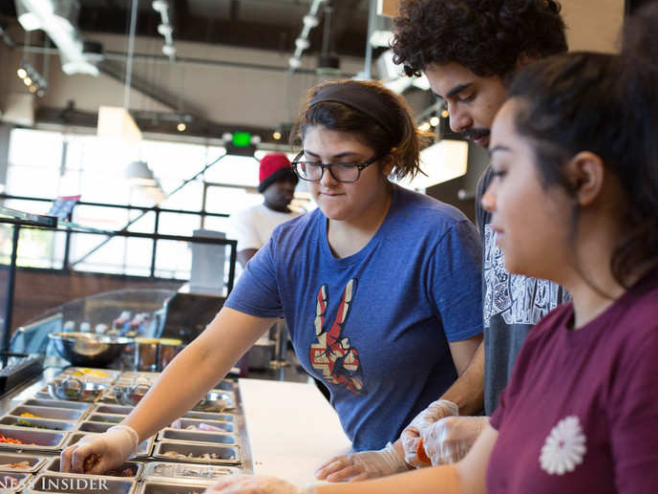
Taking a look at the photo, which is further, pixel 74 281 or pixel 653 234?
pixel 74 281

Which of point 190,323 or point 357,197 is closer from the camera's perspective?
point 357,197

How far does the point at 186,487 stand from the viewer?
148 cm

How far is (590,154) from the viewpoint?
0.71 meters

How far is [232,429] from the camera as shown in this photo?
208 centimetres

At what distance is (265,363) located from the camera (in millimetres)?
3387

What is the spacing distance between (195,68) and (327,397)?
1186 cm

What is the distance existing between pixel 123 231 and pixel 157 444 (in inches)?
58.3

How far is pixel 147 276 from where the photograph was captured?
3530mm

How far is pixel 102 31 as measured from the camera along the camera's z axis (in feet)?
39.9

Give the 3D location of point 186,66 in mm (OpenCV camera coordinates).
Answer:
(-2575, -3266, 13538)

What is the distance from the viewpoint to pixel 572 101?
740 millimetres

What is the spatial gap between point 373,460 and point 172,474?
0.43 meters

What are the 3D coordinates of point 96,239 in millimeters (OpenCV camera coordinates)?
(-3679, -121, 11860)

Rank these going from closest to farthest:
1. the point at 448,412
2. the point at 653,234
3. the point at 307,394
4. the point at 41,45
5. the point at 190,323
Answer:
the point at 653,234 < the point at 448,412 < the point at 307,394 < the point at 190,323 < the point at 41,45

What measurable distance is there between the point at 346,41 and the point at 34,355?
406 inches

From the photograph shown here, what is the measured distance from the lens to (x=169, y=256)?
420 inches

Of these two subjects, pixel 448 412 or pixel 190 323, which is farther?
pixel 190 323

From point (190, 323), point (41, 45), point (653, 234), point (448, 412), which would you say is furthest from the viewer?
point (41, 45)

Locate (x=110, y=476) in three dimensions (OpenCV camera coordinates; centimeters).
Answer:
(-43, 45, 147)

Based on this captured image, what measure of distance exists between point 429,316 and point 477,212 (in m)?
0.25

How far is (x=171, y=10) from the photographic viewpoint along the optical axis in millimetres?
10905

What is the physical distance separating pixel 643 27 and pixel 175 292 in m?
2.83
